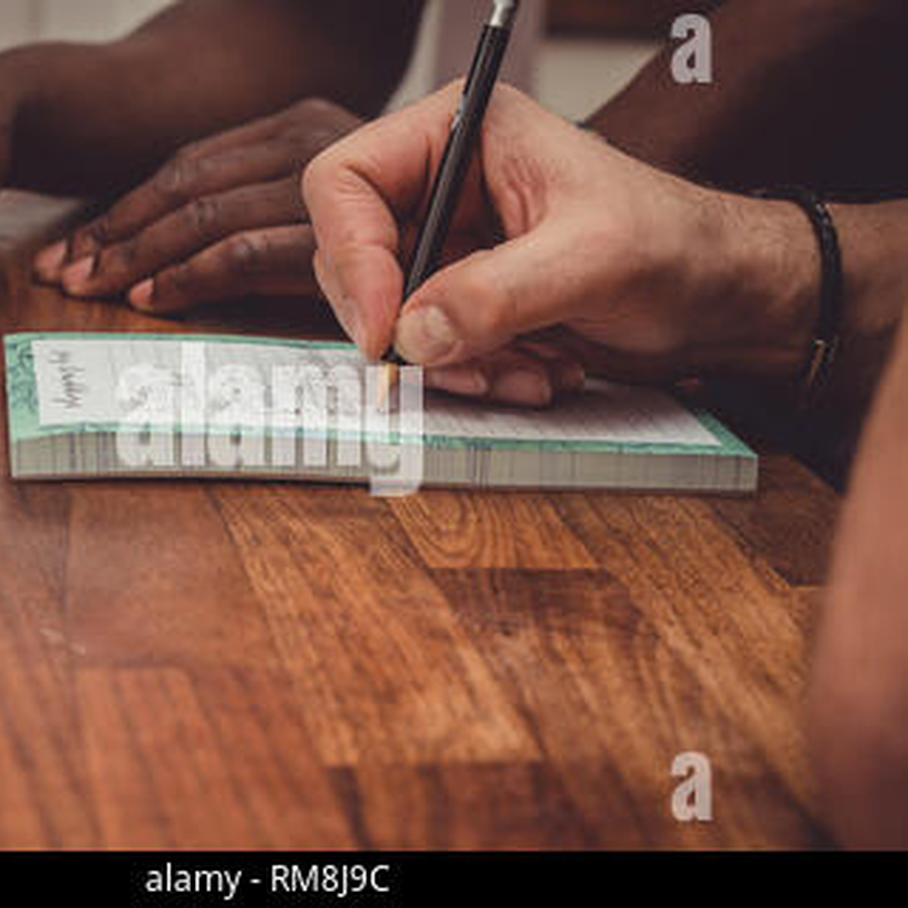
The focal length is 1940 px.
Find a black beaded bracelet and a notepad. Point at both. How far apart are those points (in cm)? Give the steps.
Black beaded bracelet: pixel (827, 290), depth ~ 53.9 cm
Notepad: pixel (336, 421), depth ~ 50.5 cm
Offset across the image ~ 14.2 cm
Depth offset = 53.9 - 50.5 = 3.4 cm
Straight-line distance = sqrt(offset across the image**2 + depth offset**2) = sqrt(14.2**2 + 3.4**2) = 14.6 cm
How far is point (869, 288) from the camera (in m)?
0.546
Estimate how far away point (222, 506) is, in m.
0.487
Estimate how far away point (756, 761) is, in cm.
40.2
